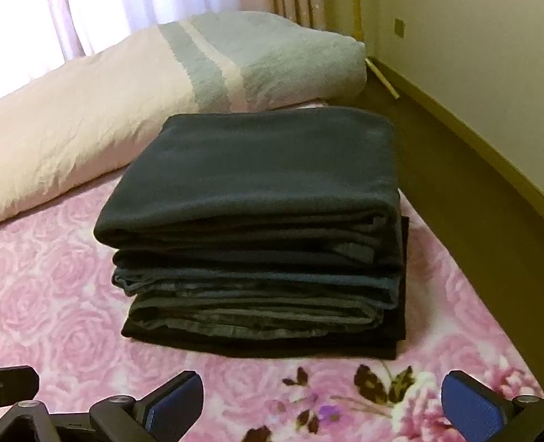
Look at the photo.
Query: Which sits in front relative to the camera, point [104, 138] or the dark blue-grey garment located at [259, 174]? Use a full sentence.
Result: Of point [104, 138] and the dark blue-grey garment located at [259, 174], the shallower in depth is the dark blue-grey garment located at [259, 174].
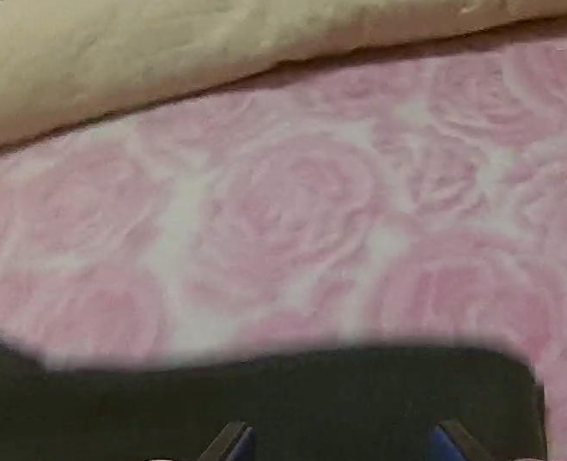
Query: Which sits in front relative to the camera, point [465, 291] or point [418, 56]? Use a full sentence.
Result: Of point [465, 291] and point [418, 56], the shallower in depth is point [465, 291].
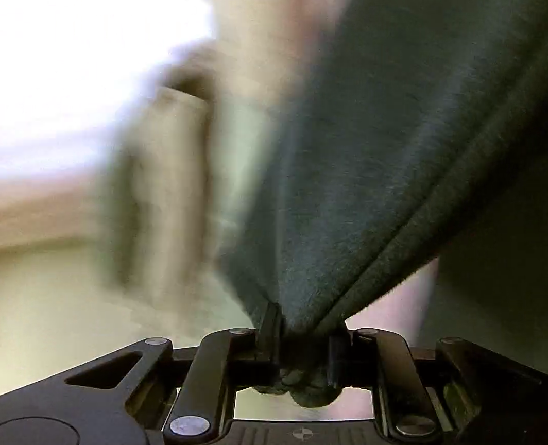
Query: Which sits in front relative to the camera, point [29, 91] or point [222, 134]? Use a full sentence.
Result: Of point [29, 91] and point [222, 134], the shallower in depth is point [222, 134].
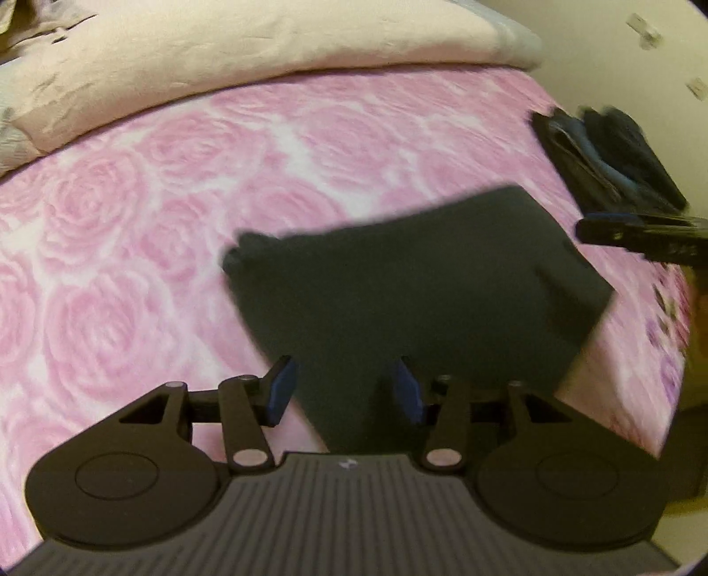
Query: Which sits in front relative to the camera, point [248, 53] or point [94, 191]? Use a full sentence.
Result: Of point [248, 53] and point [94, 191], the shallower in depth is point [94, 191].
